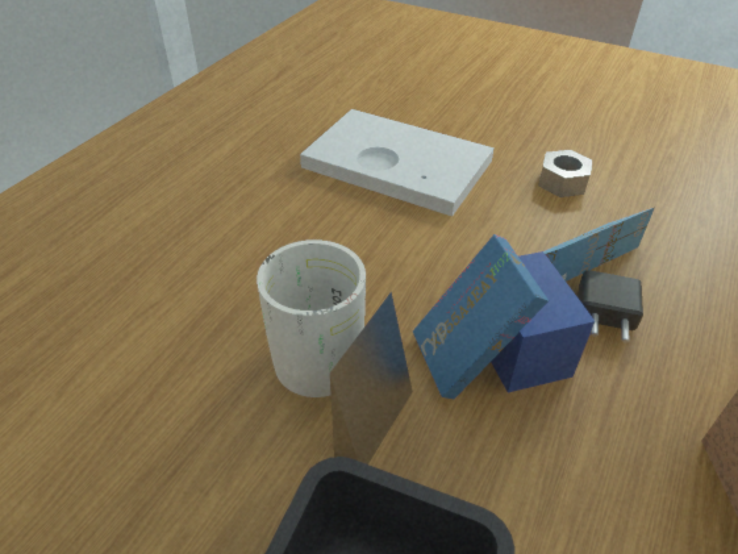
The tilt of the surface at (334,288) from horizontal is 89°.
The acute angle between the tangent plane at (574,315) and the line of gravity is 90°.
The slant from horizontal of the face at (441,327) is 58°.
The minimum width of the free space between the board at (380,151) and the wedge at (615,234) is 7 cm.
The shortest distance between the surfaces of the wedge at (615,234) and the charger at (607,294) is 1 cm.
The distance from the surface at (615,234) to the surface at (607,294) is 5 cm.
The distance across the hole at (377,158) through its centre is 4 cm.
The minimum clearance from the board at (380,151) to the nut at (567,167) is 4 cm.
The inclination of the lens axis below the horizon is 44°.
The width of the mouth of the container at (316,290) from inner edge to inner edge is 5 cm.
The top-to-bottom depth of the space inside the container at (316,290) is 7 cm.
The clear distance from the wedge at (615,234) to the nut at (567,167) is 4 cm.
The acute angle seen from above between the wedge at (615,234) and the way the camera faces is 59°.
